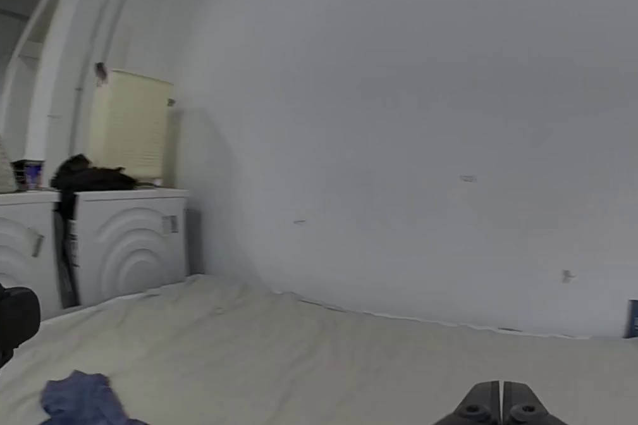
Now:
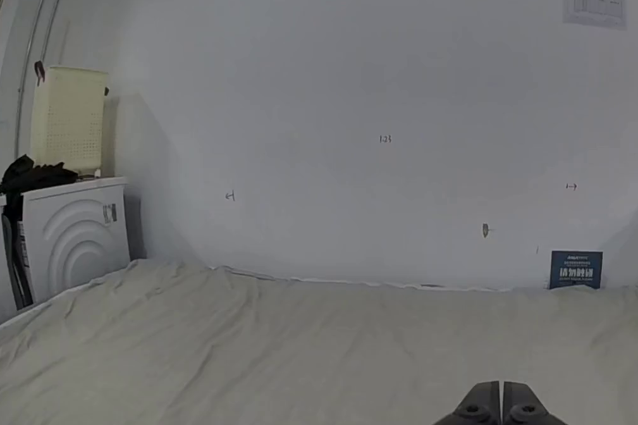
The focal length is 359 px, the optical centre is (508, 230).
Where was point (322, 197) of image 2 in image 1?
[399, 231]
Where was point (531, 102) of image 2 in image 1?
[616, 149]
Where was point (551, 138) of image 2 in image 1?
[634, 186]
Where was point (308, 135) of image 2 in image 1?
[389, 169]
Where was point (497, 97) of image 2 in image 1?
[583, 143]
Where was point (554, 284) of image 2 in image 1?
[631, 334]
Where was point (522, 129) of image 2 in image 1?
[607, 177]
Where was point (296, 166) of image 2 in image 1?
[374, 198]
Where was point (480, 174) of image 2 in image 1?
[563, 219]
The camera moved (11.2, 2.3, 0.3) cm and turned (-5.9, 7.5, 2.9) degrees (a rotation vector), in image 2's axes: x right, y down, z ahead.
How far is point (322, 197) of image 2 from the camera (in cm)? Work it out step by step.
In image 1: (399, 231)
Lens distortion: too large to triangulate
Estimated depth: about 110.8 cm
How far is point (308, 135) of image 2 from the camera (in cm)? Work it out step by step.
In image 1: (389, 169)
Lens distortion: too large to triangulate
Estimated depth: about 107.0 cm
